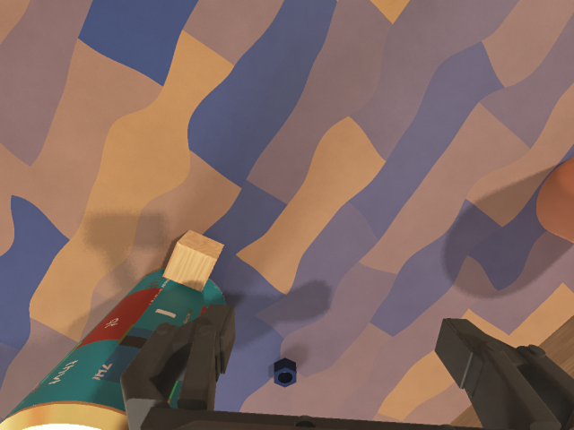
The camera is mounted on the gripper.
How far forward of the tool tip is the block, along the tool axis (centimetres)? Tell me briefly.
Roughly 5.2 centimetres.

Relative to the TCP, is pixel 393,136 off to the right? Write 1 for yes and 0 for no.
1

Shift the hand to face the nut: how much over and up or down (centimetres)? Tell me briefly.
Just 2.5 centimetres left and 11.9 centimetres down.

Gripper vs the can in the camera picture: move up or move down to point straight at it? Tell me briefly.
Down, in its own frame.

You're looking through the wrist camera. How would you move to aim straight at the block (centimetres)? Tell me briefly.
Just 8.4 centimetres left and 0.7 centimetres up.

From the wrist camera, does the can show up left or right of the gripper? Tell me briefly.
Left, no doubt.

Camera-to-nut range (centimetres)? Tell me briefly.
22.1 centimetres.

